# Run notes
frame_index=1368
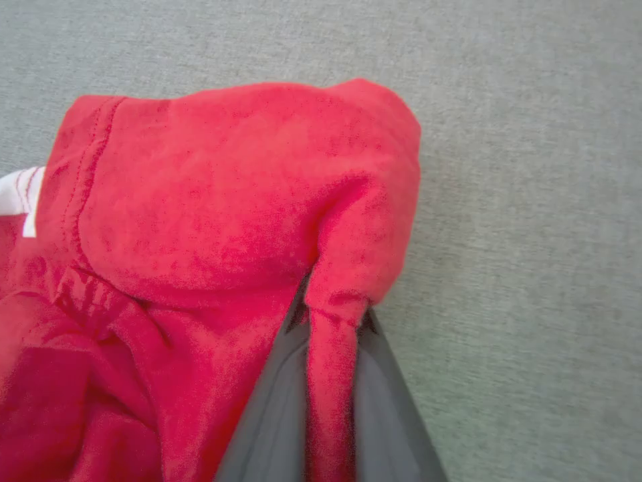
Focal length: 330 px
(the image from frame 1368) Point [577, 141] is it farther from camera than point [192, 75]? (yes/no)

no

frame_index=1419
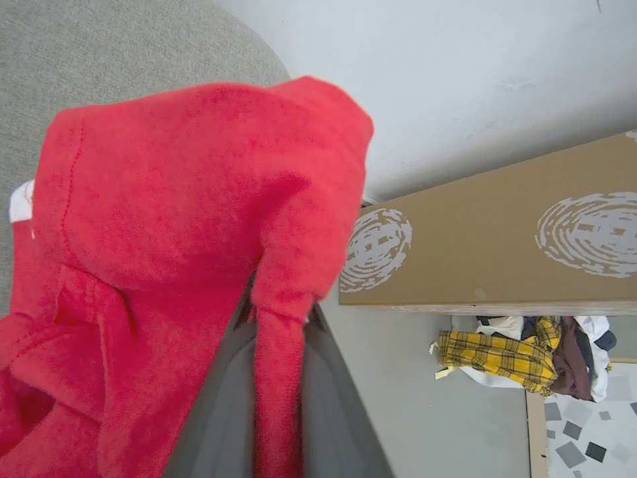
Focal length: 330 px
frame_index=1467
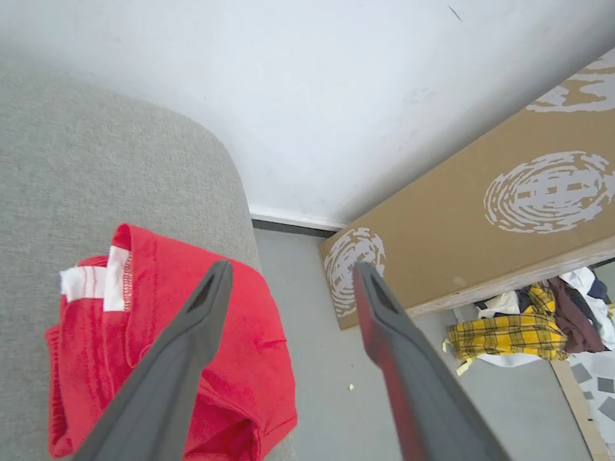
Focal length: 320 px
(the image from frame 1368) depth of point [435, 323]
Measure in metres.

0.129

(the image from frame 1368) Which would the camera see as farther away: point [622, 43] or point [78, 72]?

point [78, 72]

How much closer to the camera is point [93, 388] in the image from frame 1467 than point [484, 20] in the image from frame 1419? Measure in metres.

0.241

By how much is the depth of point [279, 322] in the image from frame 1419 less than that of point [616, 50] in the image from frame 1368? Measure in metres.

0.080

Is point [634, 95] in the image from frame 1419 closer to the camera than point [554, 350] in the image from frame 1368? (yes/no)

no

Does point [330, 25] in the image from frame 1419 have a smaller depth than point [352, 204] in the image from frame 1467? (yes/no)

yes

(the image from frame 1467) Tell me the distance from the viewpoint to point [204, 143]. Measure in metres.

0.357

